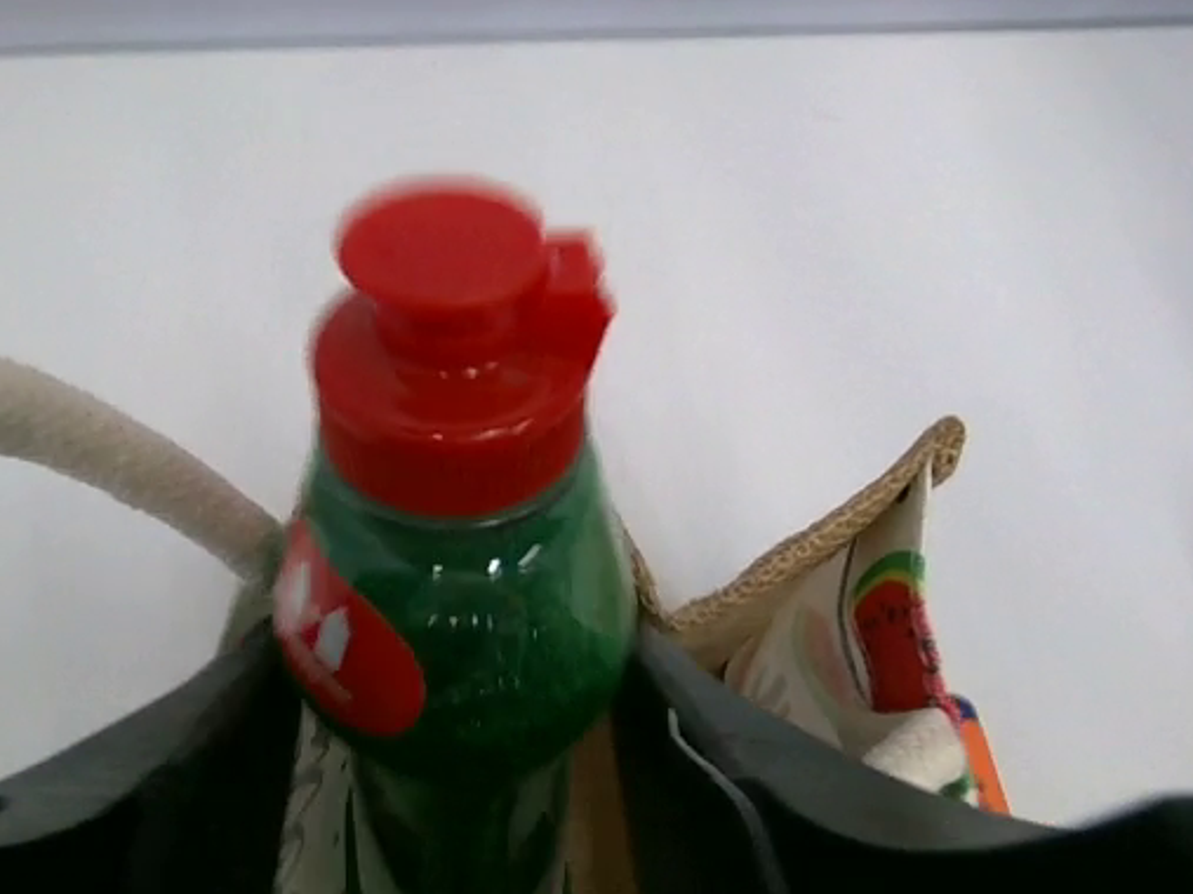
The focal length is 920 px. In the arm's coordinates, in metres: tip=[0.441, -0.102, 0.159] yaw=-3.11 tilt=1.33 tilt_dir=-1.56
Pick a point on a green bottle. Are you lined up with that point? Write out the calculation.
Green bottle: at (467, 638)
Going straight down, the gripper lands at: (462, 647)
Gap right in the image ≈ -0.003 m
Gap up in the image ≈ -0.013 m
Image right, in the arm's axes = (cos(yaw), sin(yaw)) = (cos(-3.11), sin(-3.11)) = (-1.000, -0.032)
Image up, in the arm's axes = (-sin(yaw), cos(yaw)) = (0.032, -1.000)
Move = gap right × image right + gap up × image up = -0.003 × (-1.000, -0.032) + (-0.013) × (0.032, -1.000) = (0.003, 0.013) m
New position = tip + move = (0.441, -0.102) + (0.003, 0.013) = (0.444, -0.089) m
Length of the move = √(0.003² + 0.013²) = 0.013 m
Lined up (within 0.02 m)? 0.013 < 0.02, so yes
